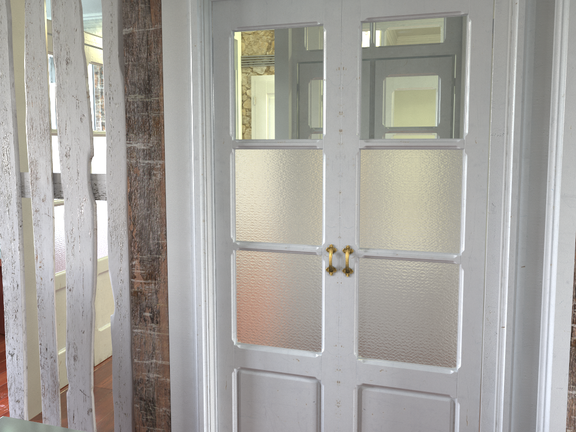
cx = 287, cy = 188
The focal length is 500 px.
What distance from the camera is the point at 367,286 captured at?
1901 mm

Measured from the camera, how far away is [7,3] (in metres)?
2.24

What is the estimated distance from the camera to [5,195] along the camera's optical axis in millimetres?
2332

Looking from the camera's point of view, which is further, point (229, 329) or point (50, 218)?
point (50, 218)

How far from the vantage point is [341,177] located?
1.88m

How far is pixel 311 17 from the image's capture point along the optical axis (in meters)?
1.86

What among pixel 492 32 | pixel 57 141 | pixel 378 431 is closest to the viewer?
pixel 492 32

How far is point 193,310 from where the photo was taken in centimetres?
204

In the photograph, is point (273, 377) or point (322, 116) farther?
point (273, 377)

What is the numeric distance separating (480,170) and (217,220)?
3.35 feet

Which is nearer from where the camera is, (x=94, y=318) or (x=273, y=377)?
(x=273, y=377)

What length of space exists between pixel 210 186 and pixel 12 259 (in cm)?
110

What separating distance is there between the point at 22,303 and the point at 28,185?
0.56 m

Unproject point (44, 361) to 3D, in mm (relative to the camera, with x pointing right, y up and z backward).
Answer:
(-1151, -818, -2351)

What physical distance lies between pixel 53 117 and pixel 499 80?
2.52m

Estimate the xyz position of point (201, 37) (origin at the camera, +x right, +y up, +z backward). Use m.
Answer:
(-0.33, 0.58, -1.93)

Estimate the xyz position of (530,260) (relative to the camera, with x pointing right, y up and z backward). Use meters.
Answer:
(0.81, -0.24, -1.67)

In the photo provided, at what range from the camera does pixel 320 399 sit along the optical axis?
6.55 ft

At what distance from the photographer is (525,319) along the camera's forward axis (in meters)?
1.70

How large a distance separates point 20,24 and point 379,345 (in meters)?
2.41

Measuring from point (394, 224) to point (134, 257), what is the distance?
1092 millimetres

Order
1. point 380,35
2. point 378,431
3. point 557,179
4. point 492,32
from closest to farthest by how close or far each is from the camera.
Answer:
point 557,179, point 492,32, point 380,35, point 378,431

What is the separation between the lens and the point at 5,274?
7.79 ft
